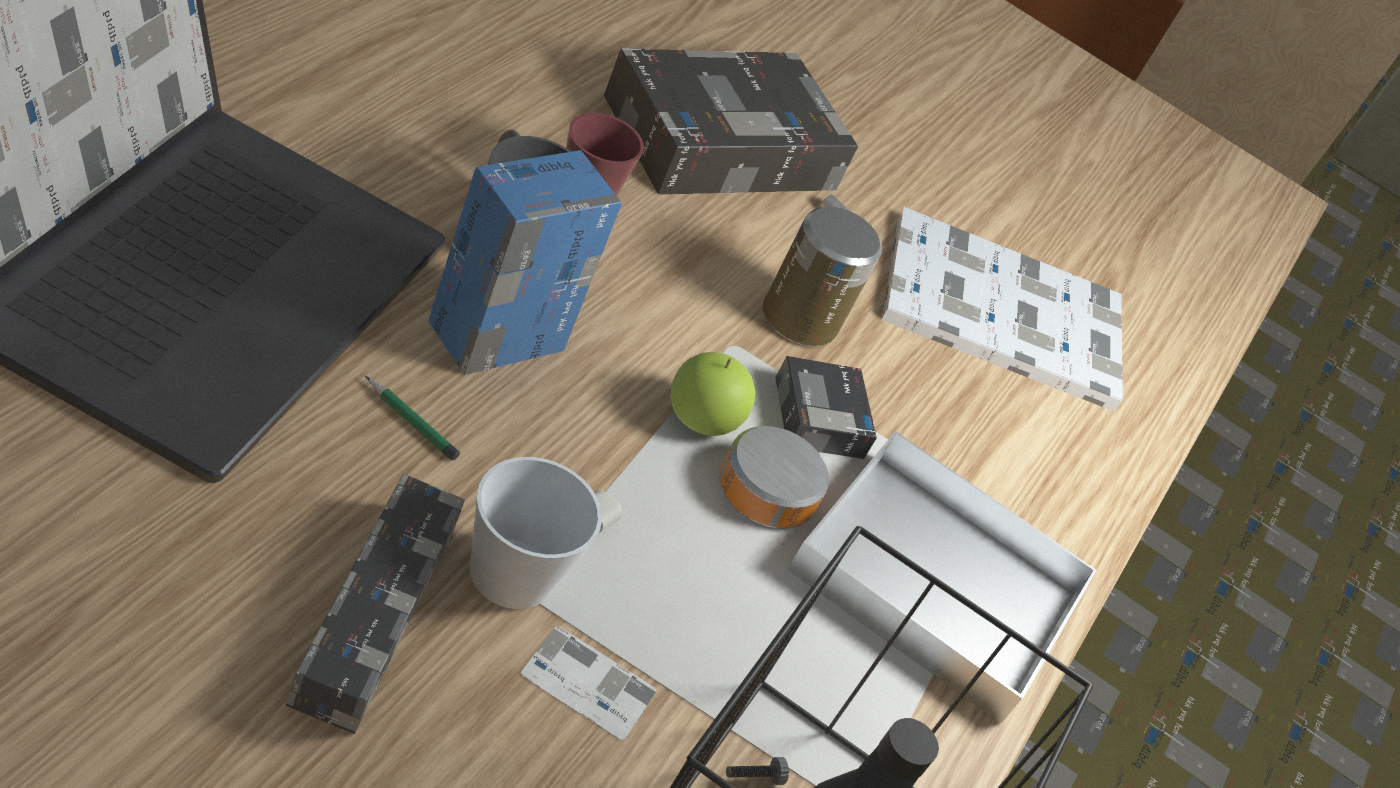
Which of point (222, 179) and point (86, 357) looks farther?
point (222, 179)

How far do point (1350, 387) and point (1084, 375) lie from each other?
182.8 cm

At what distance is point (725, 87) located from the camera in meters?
1.639

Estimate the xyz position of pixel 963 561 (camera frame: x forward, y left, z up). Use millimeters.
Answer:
(1377, -218, -138)

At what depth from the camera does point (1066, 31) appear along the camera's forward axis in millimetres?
3105

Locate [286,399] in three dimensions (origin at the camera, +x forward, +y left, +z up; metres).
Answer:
(1.245, 0.309, -0.004)

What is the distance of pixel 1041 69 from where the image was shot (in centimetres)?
200.0

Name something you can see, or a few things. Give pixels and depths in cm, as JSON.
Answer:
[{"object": "book", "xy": [1005, 309], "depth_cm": 161.6}, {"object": "box", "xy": [522, 259], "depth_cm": 126.5}]

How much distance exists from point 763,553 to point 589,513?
0.184 m

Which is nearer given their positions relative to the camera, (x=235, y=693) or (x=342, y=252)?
(x=235, y=693)

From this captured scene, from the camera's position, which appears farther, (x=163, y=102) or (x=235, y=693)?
(x=163, y=102)

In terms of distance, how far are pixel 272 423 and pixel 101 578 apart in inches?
7.12

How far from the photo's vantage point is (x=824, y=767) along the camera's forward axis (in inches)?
46.93

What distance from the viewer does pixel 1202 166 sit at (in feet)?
6.461

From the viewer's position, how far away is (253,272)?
1323mm

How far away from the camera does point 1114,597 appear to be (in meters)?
2.573

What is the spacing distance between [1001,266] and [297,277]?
2.314 ft

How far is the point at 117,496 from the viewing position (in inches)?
45.34
